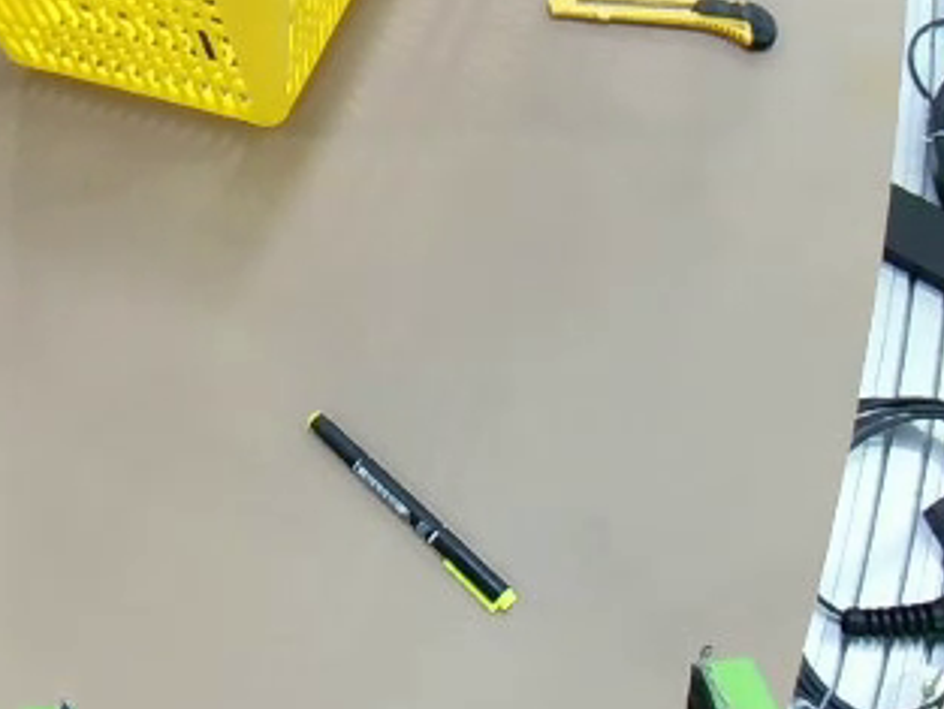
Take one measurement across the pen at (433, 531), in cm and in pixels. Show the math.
True size ≈ 13.4 cm
Opposite edges: (316, 414), (510, 608)
Apparent size = sqrt((510 - 316)^2 + (608 - 414)^2) = 274 px
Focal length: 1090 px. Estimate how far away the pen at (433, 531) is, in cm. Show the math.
Distance = focal length * true size / apparent size = 1090 * 13.4 / 274 = 53.3 cm
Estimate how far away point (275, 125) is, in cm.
62.2
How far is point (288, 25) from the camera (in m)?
0.531
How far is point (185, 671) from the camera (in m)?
0.495
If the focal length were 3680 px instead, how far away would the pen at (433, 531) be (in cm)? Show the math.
Distance = focal length * true size / apparent size = 3680 * 13.4 / 274 = 180.0 cm
